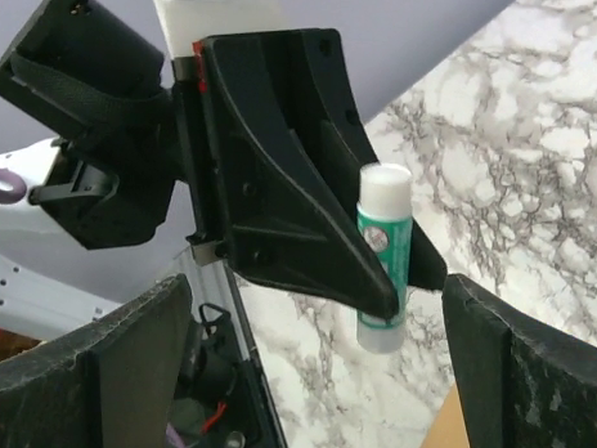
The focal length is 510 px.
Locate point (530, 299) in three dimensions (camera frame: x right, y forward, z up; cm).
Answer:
(23.0, 48.3, -7.5)

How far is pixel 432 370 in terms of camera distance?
0.507 m

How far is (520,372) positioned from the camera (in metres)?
0.083

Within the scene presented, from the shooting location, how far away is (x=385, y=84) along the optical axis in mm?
799

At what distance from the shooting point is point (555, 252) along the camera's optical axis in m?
0.491

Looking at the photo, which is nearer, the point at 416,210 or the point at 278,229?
the point at 278,229

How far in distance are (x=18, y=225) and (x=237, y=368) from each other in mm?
371

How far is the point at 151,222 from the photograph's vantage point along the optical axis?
0.315 meters

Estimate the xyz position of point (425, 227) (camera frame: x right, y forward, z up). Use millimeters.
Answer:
(155, 608, -4)

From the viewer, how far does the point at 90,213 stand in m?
0.309

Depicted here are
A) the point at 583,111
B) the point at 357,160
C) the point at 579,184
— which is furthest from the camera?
the point at 583,111

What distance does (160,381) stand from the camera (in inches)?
4.94

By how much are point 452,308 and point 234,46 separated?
0.126 metres

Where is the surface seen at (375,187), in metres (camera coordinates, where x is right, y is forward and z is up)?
(0.026, 0.167, 0.012)

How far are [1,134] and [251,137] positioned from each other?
61.7cm

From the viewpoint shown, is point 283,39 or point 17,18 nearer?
point 283,39

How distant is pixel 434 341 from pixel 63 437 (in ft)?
1.584

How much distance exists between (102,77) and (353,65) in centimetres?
56.9

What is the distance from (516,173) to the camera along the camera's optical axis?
568mm

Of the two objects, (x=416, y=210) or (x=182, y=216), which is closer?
(x=416, y=210)

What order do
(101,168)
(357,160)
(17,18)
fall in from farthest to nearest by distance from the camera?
1. (17,18)
2. (101,168)
3. (357,160)

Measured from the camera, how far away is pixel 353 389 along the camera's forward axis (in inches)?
21.78

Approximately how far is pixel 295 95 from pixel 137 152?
0.374ft
